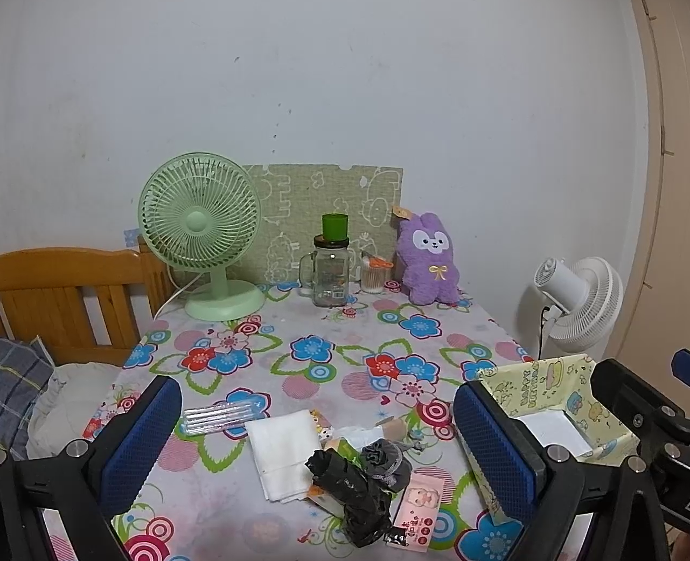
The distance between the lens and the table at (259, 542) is 0.228 m.
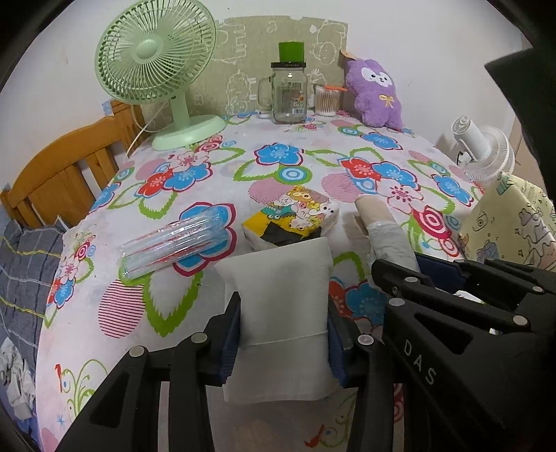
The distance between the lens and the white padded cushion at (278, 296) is 0.100 m.
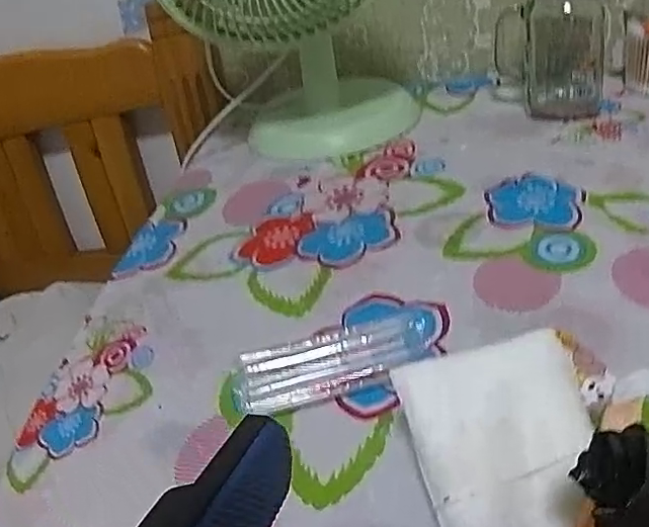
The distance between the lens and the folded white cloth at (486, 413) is 0.225 m.
